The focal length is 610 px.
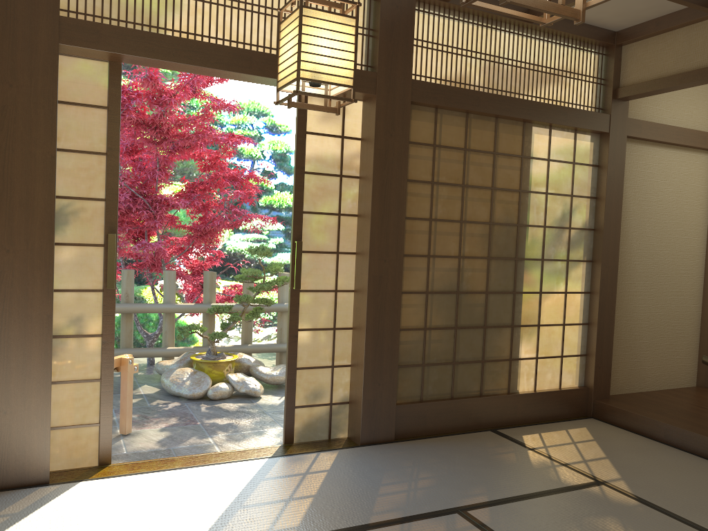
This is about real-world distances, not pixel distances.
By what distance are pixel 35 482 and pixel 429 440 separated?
2324 millimetres

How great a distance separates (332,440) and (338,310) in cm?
85

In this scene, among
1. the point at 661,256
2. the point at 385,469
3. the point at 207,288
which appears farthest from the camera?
the point at 207,288

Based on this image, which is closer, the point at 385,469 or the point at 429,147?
the point at 385,469

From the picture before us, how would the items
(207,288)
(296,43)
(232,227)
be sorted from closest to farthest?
(296,43) → (207,288) → (232,227)

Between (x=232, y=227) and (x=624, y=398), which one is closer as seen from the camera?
(x=624, y=398)

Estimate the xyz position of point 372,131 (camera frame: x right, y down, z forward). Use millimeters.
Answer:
(116, -849, 3869)

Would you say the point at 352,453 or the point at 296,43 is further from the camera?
the point at 352,453

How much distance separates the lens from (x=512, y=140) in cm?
444

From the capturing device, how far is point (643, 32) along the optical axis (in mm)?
4483

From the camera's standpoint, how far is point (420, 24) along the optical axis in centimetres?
404

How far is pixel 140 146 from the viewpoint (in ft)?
21.6

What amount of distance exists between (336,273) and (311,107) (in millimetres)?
1887

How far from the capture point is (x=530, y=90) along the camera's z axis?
4.48m

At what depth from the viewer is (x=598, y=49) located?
4749mm

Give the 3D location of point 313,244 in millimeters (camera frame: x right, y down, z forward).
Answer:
(-259, -135, 3925)

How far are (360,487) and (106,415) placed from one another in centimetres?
147

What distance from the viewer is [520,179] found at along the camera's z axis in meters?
4.49

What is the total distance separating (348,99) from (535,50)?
2.84 metres

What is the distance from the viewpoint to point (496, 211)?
174 inches

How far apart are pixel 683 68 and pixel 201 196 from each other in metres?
4.64

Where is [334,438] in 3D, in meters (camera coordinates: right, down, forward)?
(-0.13, 1.15, 4.08)

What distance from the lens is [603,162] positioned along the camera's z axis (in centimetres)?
478
